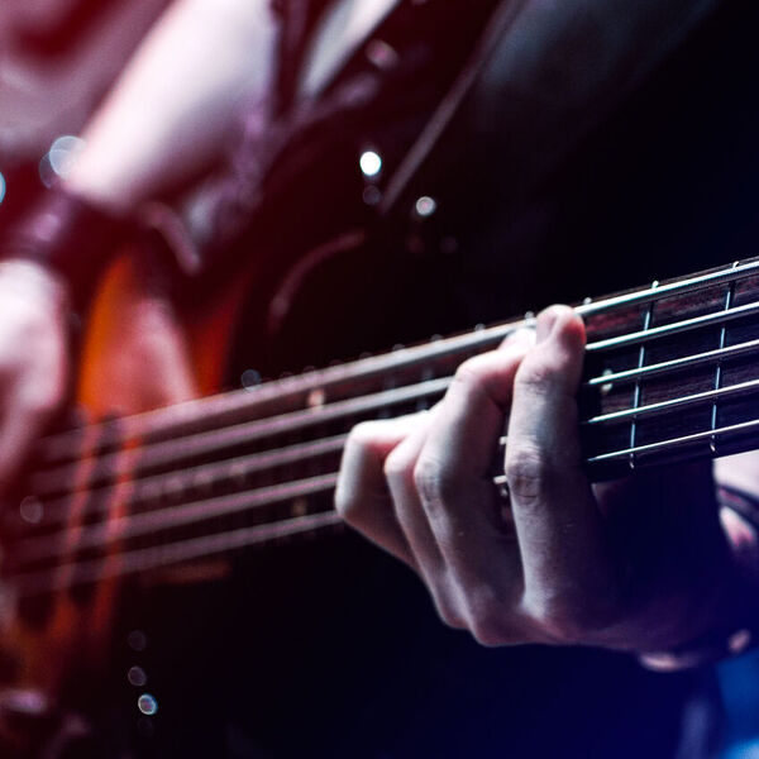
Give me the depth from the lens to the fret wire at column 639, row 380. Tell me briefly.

14.1 inches.

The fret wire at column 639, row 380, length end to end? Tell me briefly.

It comes to about 2.1 inches.

